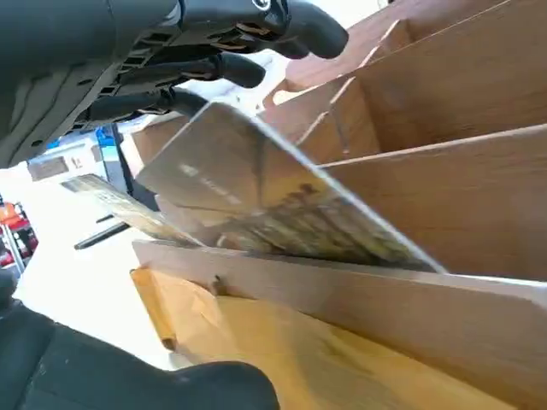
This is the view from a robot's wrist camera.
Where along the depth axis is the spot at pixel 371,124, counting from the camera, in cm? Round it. 18 cm
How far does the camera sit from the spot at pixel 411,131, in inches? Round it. 7 in
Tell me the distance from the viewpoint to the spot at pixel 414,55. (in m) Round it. 0.15 m
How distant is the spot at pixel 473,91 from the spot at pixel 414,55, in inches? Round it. 1 in
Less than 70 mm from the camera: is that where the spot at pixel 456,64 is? no
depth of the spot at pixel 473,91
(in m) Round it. 0.14 m
